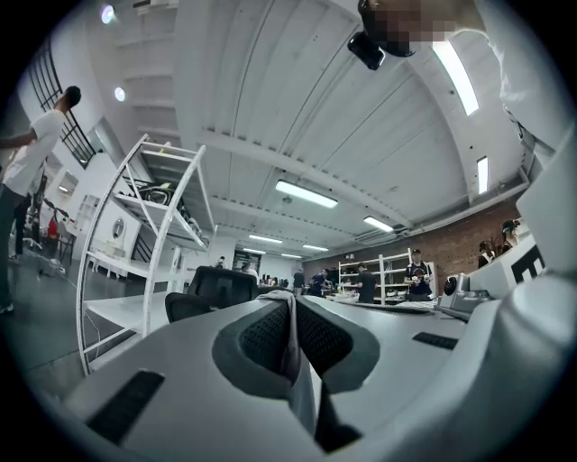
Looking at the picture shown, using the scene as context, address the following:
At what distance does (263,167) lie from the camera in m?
2.318

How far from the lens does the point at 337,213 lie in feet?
11.844

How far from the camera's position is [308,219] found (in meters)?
4.152

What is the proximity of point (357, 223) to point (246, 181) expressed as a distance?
3415 mm

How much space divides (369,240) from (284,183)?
399.3 centimetres

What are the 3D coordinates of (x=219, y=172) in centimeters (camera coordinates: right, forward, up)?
(-143.9, 246.5, 115.6)

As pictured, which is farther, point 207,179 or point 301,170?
point 207,179

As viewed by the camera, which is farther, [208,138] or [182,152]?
[208,138]

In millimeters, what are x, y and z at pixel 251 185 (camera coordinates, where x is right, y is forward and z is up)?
(-856, 2826, 965)

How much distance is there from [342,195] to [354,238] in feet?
8.354

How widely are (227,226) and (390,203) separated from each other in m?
5.263

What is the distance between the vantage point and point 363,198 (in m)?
2.643

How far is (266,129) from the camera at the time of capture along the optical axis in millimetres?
1615

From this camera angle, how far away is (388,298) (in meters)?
3.410

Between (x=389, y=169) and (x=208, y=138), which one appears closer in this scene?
(x=208, y=138)

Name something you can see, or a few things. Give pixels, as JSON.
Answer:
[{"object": "chair", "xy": [216, 287]}]

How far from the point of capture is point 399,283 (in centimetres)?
338.0

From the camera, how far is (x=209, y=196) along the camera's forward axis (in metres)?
3.260
